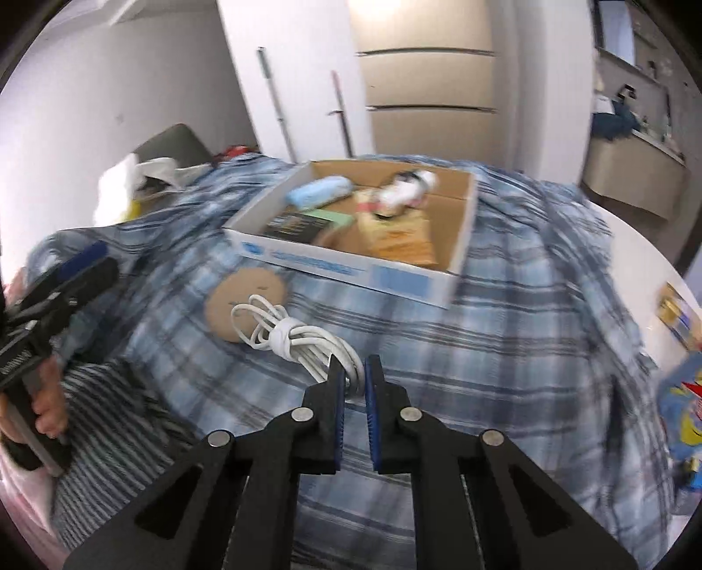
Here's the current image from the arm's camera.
Q1. Measure the straight-line distance from the cardboard box @ (351, 268) to the point at (280, 367). Roughly is fine.
A1. Straight line: 10 centimetres.

Q2. I'd like the distance from the camera to the cardboard box @ (351, 268). Roughly is fine.
A2. Depth: 22 centimetres.

Q3. Give the depth of the point at (508, 145) relative to the camera. Roughly is fine.
A3. 123 centimetres.

Q4. For the log: distance between the point at (508, 145) and the point at (366, 514)? Roughly is fine.
A4. I get 176 centimetres.

Q5. Camera-to-point at (500, 277) range? Roughly is fine.
A5. Approximately 22 centimetres.

Q6. How far is the point at (500, 277) from the point at (354, 145)? Roughly is fine.
A6. Best guess: 161 centimetres.

